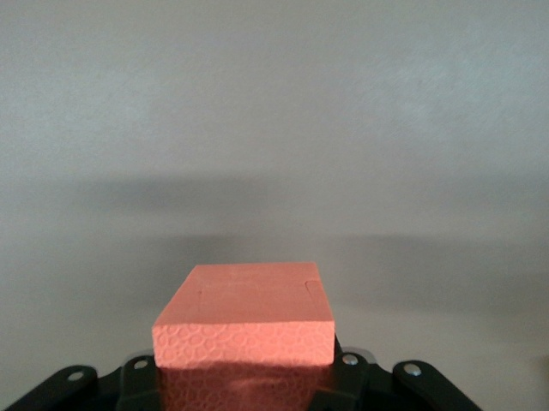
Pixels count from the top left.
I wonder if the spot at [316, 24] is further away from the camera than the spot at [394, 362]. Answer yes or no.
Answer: no
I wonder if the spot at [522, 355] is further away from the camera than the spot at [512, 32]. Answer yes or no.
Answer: yes
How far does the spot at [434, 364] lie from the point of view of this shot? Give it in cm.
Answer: roughly 31 cm
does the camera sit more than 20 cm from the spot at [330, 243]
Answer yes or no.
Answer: yes
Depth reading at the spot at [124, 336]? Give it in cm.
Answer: roughly 33 cm
